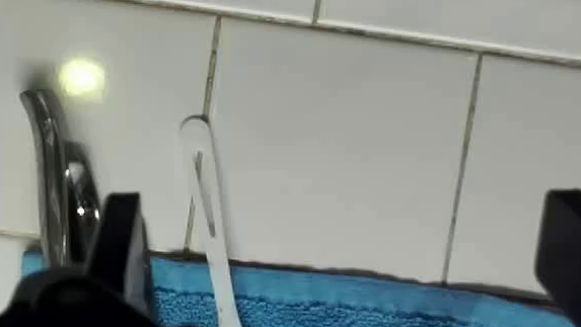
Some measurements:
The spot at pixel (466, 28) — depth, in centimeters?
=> 31.5 cm, roughly.
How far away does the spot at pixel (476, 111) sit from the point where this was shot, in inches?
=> I'd estimate 12.6 in.
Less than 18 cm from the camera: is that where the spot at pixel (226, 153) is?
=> no
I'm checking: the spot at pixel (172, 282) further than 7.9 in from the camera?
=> yes
